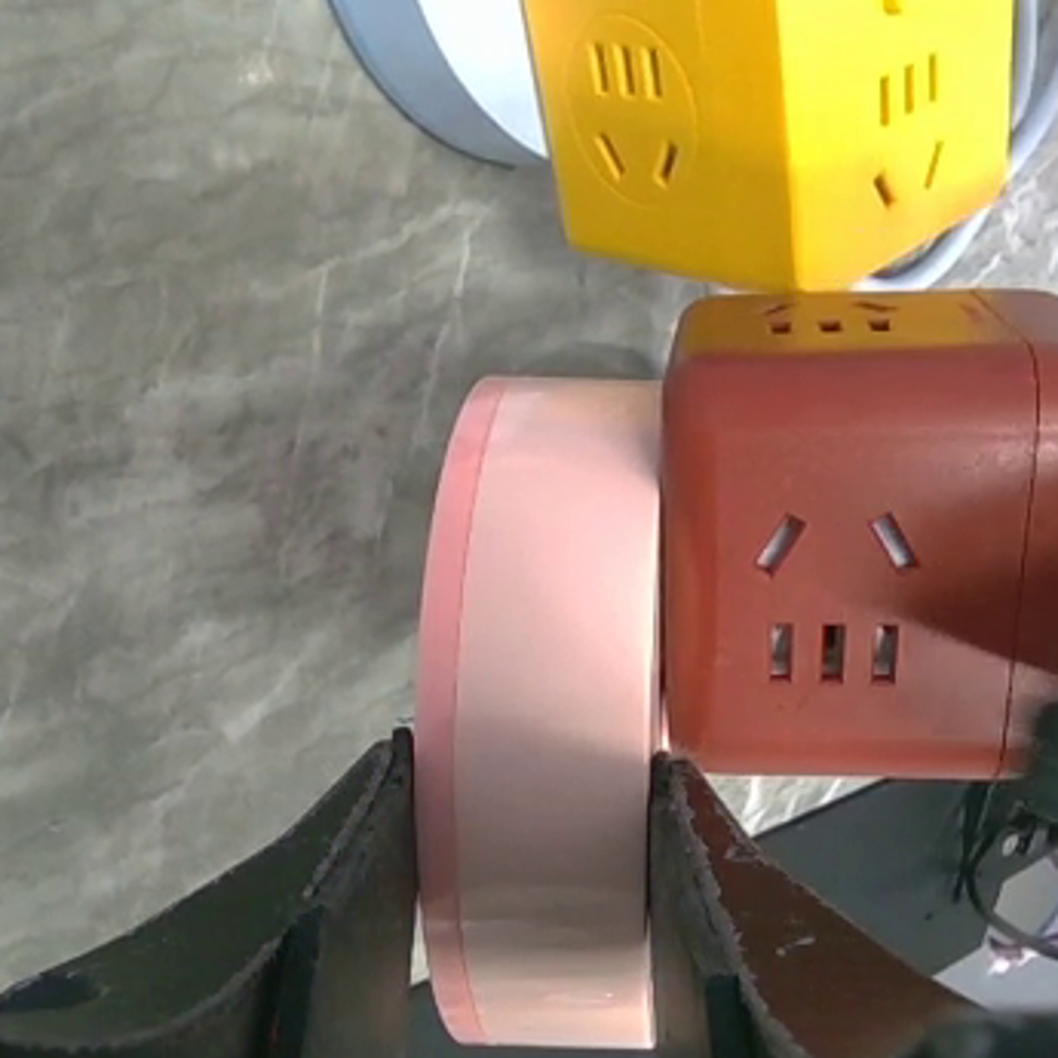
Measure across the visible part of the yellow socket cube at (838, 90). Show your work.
Physical span ≈ 8.1 cm
Edge pixels: (541, 90), (1007, 90)
Apparent span = 1007 - 541 = 466 px
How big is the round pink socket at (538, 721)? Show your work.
Physical span ≈ 8.8 cm
Edge pixels: (538, 381), (538, 1044)
Apparent span = 1044 - 381 = 663 px
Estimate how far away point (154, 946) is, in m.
0.085
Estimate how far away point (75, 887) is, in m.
0.245
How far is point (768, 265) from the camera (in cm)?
19.3
